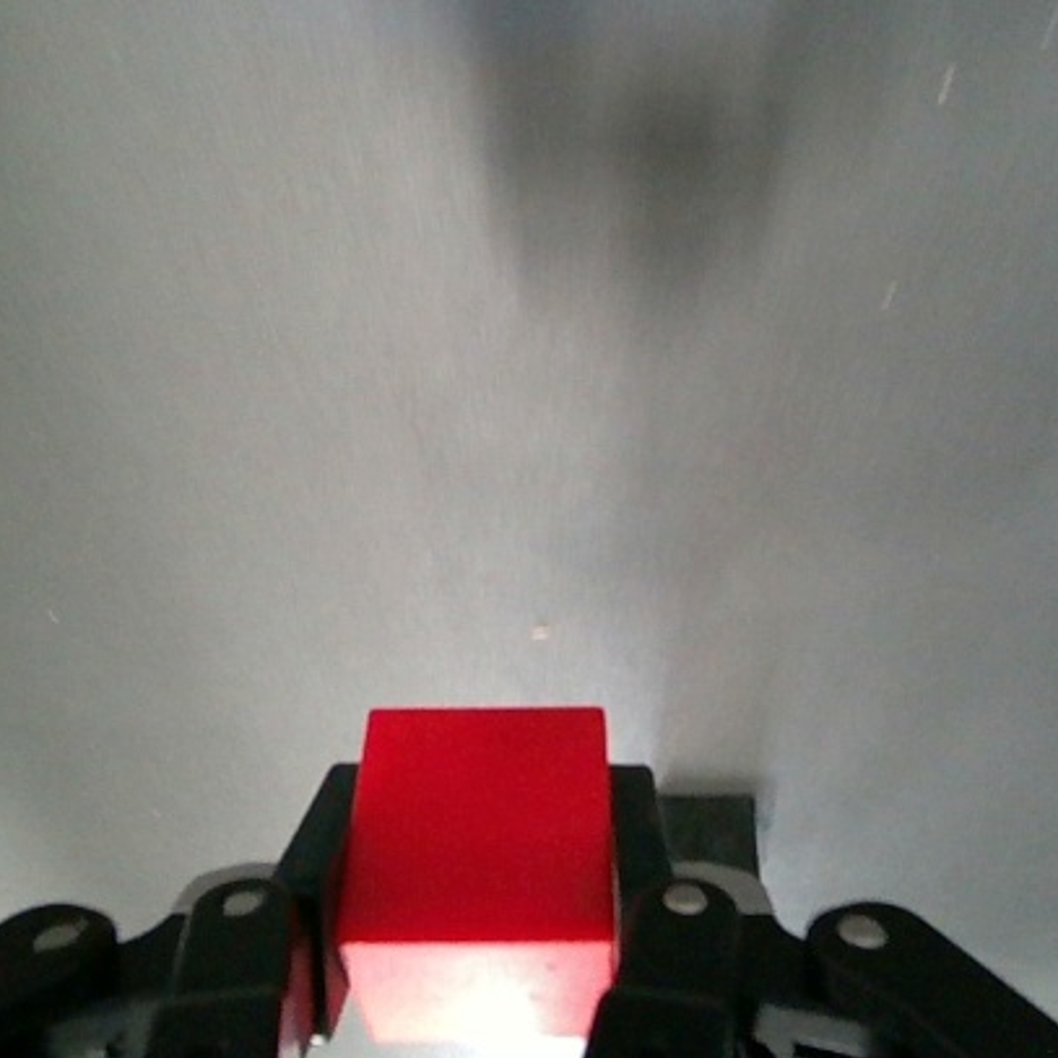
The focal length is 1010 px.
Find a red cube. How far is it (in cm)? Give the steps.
Location: (479, 866)
Edges: (474, 712), (478, 1042)
Apparent size = √((478 - 474)² + (1042 - 712)²) = 330 px
Physical size ≈ 4.3 cm
Depth = focal length × physical size / apparent size = 1010 × 4.3 / 330 = 13.2 cm
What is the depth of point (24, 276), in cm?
20.6
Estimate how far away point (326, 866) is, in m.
0.129
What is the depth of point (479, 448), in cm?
23.2
